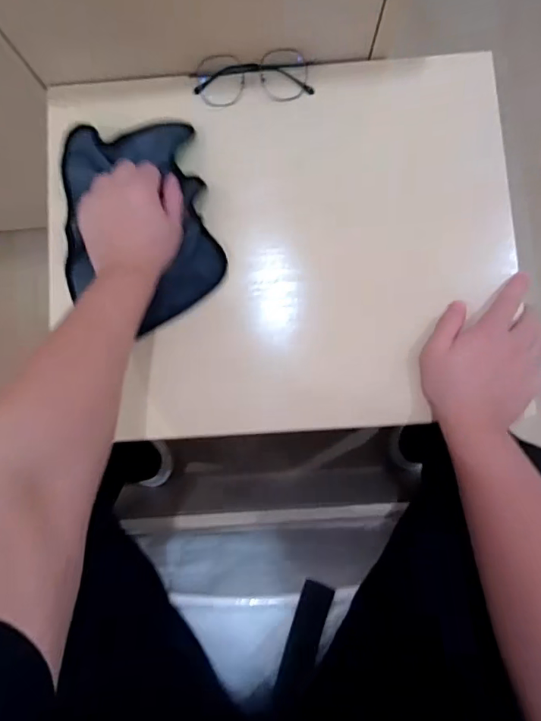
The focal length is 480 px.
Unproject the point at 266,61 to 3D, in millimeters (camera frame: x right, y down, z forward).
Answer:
(-4, -324, 499)

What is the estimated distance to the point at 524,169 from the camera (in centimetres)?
116.3

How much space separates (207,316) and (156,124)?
22.0 cm

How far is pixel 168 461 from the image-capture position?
0.970 m

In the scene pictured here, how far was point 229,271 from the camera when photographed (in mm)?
512

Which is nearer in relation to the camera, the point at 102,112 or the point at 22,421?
the point at 22,421

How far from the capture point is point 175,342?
0.512 m

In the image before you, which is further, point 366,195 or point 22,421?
point 366,195

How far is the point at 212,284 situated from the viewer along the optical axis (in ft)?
1.671

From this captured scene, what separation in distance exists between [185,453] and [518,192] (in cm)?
101.8

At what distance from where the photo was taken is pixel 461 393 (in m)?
0.455

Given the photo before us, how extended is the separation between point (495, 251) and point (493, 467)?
0.227 meters

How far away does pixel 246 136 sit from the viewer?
506 mm

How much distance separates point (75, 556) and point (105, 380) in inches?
5.05

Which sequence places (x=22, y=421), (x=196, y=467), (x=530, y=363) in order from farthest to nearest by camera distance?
(x=196, y=467) > (x=530, y=363) > (x=22, y=421)

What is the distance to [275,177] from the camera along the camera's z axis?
50.6 cm

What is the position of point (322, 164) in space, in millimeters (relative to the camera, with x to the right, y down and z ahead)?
(56, -214, 510)

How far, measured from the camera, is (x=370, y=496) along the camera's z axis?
901 millimetres

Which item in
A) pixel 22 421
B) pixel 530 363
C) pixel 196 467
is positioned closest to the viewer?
pixel 22 421

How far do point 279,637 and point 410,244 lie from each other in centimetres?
43.1

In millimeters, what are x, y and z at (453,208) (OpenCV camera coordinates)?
(194, -163, 505)

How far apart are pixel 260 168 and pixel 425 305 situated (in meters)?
0.229
